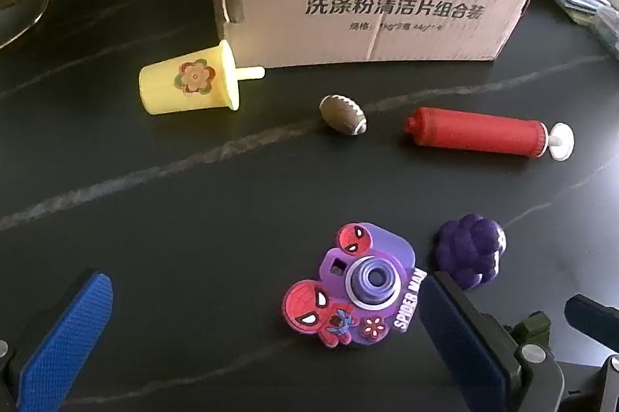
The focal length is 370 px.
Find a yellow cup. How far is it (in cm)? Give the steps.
Pixel: (204, 77)
Opposite edges: (192, 52), (210, 107)
Span in pixels = sqrt((210 - 192)**2 + (107 - 52)**2) = 58 px
Physical span ~ 3.4 cm
Depth = focal length * physical span / span in pixels = 370 * 3.4 / 58 = 21.7 cm
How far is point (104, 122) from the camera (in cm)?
22.5
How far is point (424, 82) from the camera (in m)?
0.247
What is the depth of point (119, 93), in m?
0.240
